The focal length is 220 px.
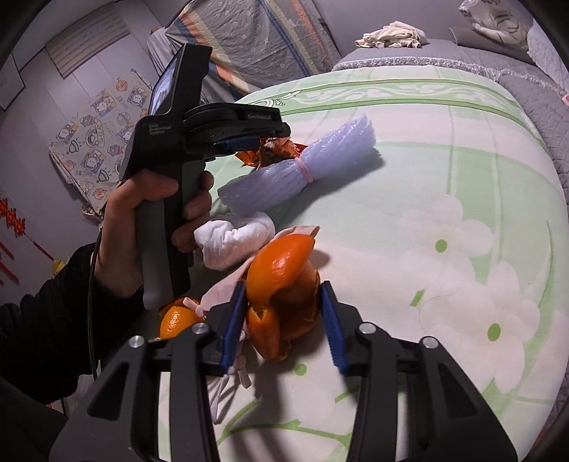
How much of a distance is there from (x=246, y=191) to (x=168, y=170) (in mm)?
65

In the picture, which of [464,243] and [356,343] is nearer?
[356,343]

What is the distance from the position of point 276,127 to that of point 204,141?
65 millimetres

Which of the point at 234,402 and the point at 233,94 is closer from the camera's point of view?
the point at 234,402

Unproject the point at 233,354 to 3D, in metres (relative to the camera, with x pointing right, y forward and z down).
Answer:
(-0.019, 0.071, 0.047)

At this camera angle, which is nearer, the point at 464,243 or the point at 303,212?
the point at 464,243

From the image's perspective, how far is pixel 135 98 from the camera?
6.244 ft

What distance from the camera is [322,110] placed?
0.957ft

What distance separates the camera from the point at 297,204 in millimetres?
194

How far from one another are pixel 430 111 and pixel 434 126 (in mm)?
38

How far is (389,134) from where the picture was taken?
19.3 centimetres

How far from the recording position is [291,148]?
210 mm

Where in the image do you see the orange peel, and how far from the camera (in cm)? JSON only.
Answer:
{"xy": [284, 270], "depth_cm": 10.0}

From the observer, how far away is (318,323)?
122 mm

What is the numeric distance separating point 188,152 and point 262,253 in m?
0.092

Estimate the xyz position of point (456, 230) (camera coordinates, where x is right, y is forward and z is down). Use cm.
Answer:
(11.1, 10.9, 0.0)

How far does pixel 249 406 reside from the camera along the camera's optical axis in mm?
103

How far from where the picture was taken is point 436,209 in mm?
125
